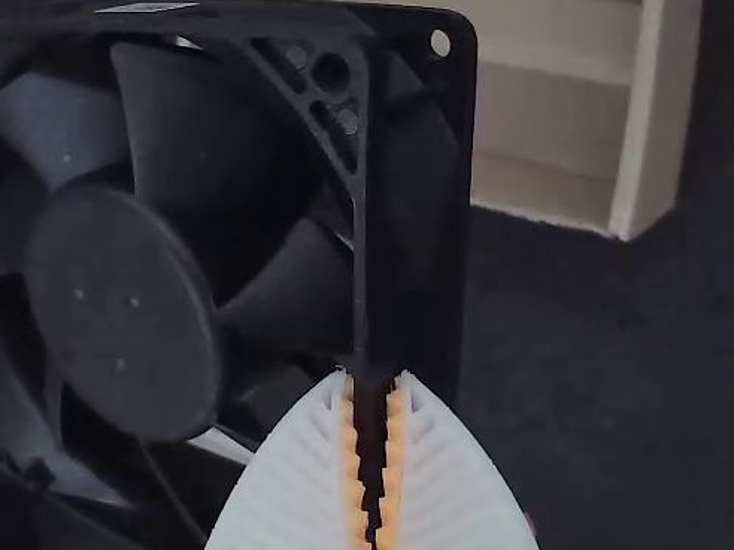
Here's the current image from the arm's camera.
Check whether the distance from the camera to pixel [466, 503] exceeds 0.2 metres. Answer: No
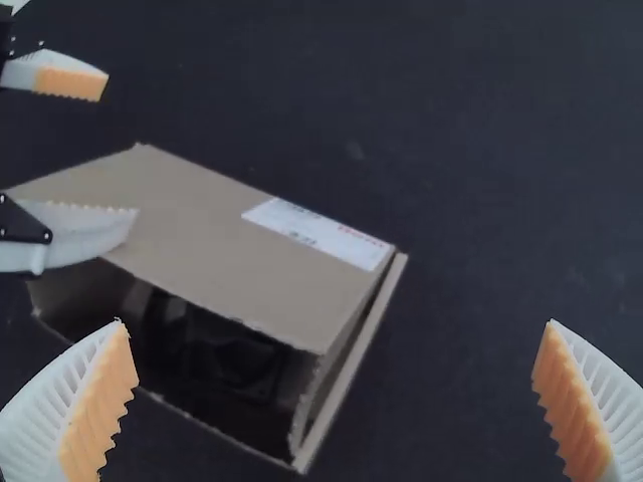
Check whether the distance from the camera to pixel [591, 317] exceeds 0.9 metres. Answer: No
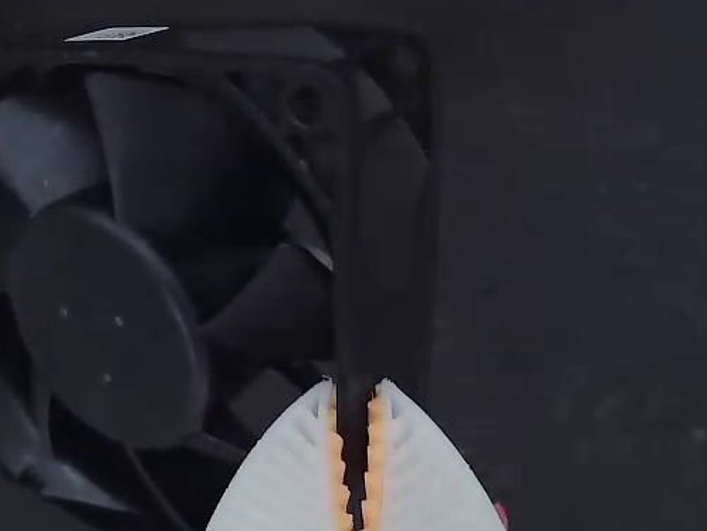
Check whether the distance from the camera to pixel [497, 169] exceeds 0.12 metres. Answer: Yes
